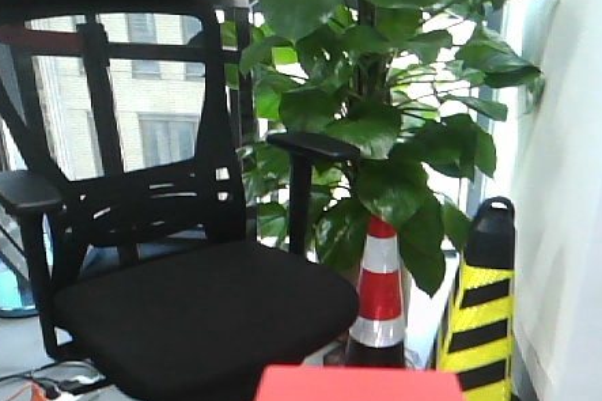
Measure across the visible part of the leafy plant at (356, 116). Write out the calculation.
Physical size: about 65.8 cm
Edge pixels: (256, 99), (490, 139)
Size in the image = sqrt((490 - 256)^2 + (139 - 99)^2) = 237 px
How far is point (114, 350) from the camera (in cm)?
114.1
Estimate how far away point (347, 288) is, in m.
1.361
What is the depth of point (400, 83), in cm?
175.0
